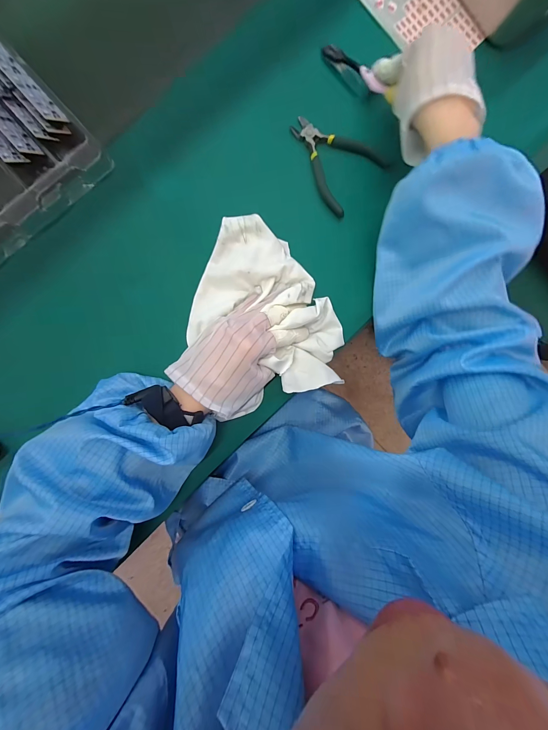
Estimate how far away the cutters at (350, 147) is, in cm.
33.1
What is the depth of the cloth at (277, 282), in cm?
30.6
